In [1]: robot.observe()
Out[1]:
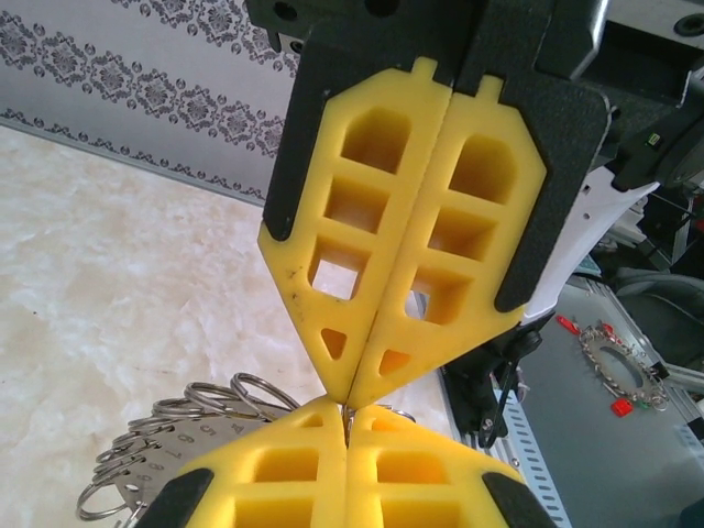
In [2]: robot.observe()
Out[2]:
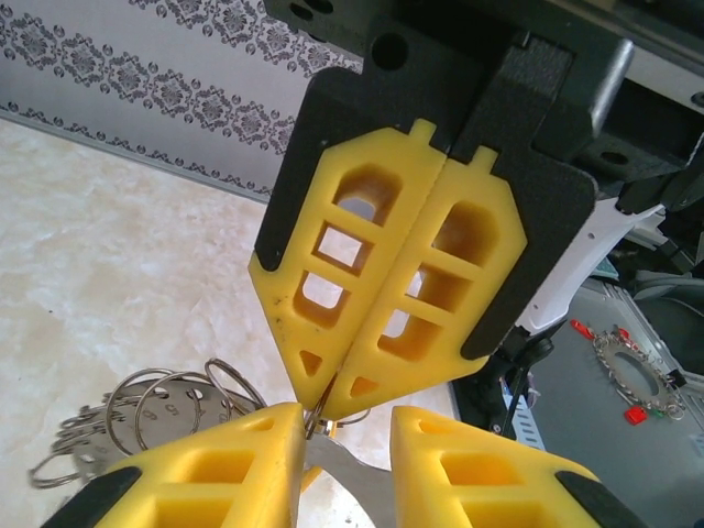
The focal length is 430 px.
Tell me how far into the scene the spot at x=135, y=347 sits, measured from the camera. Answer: It's 41.4 cm away.
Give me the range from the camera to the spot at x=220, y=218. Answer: Depth: 59.6 cm.
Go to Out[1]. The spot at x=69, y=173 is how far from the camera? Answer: I'd estimate 53.7 cm.
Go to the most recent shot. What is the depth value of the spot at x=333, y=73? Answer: 7.2 cm or so.
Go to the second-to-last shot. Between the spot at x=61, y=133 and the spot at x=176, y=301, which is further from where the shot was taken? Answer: It would be the spot at x=61, y=133.
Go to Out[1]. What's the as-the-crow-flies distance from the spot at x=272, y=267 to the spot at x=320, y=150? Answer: About 2.3 cm.
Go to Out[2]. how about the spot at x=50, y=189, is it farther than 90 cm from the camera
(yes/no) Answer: no
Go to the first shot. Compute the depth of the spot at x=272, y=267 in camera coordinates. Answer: 8.0 cm.
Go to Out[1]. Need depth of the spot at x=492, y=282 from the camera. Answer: 7.8 cm, roughly.
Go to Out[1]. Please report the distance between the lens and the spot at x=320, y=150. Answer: It's roughly 7.5 cm from the lens.
